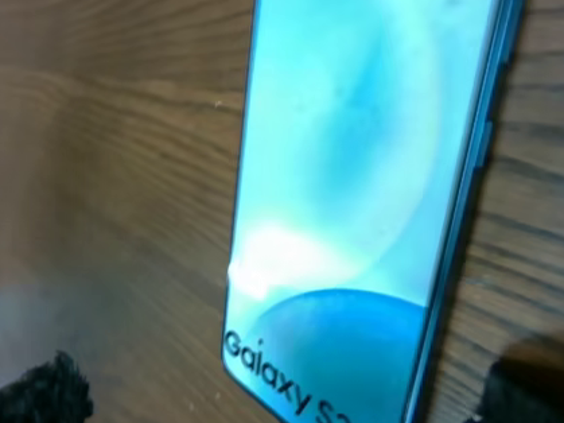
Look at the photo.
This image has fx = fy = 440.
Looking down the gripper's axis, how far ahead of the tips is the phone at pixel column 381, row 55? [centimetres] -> about 3.5 centimetres
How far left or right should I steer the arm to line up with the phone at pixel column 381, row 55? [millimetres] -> 21 millimetres to the right
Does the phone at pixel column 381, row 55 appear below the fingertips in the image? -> no
